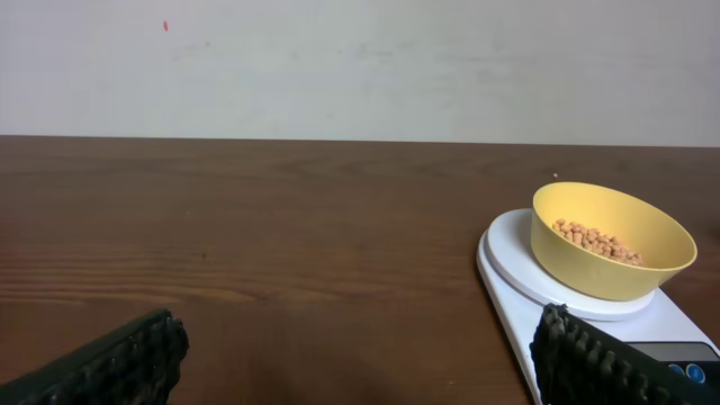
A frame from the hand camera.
| farthest of the bowl at 596,276 and pixel 339,244 | pixel 339,244 |
| depth reading for pixel 214,131 (inches) | 23 |
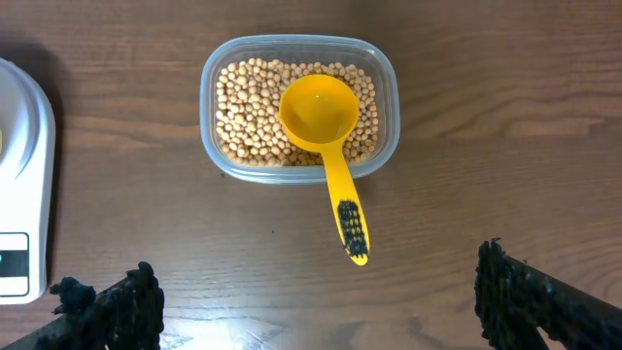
| farthest of the tub at 262,175 and pixel 478,247 | pixel 478,247 |
| depth reading for the scoop at 319,115 (inches) | 11 |
